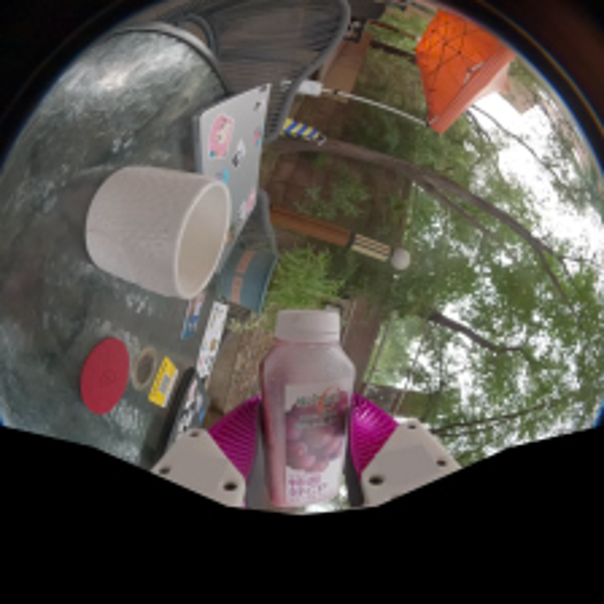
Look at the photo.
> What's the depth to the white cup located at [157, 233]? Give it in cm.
12
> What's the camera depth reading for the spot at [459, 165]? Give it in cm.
252
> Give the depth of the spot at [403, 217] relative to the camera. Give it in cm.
277
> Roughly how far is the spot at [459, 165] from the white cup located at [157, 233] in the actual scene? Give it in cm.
400
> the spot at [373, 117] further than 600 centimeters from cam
No.
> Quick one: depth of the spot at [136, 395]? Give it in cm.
24
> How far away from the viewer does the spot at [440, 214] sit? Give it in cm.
268
